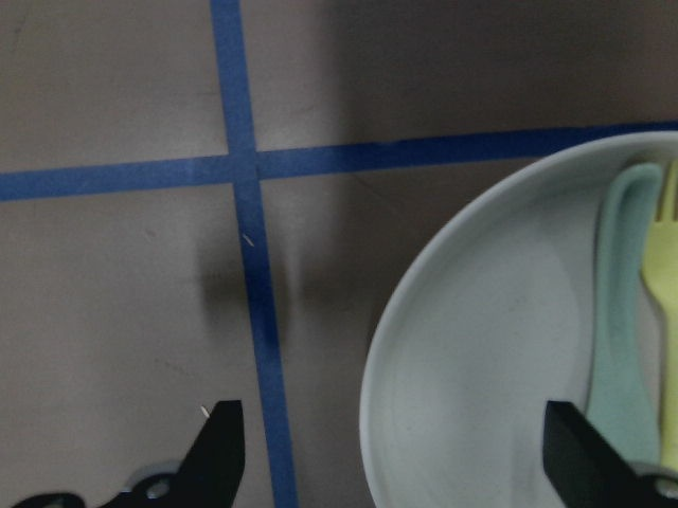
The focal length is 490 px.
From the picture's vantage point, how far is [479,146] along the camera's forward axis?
0.564 feet

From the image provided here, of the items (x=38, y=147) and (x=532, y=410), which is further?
(x=532, y=410)

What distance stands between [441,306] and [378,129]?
0.223 ft

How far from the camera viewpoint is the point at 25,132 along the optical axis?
15.7 centimetres

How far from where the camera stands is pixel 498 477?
7.92 inches

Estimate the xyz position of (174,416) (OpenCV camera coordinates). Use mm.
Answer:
(-64, 61, 184)

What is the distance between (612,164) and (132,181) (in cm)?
16.7

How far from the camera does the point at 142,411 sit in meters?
0.182

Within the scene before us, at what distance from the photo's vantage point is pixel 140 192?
0.165 metres

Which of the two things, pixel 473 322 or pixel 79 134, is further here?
pixel 473 322

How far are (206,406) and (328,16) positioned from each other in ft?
0.474

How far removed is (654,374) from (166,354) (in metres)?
0.190

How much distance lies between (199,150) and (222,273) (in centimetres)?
4.3

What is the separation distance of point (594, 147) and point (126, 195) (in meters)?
0.162

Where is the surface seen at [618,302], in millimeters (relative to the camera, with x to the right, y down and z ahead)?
(105, 19, 187)

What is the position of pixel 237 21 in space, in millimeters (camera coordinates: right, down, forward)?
(-34, -74, 156)

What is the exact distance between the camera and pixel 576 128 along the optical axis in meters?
0.173

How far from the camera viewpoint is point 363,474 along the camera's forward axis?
196 millimetres

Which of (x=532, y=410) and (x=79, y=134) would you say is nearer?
(x=79, y=134)

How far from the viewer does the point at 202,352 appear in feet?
0.588

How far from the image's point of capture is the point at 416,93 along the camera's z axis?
0.165 metres
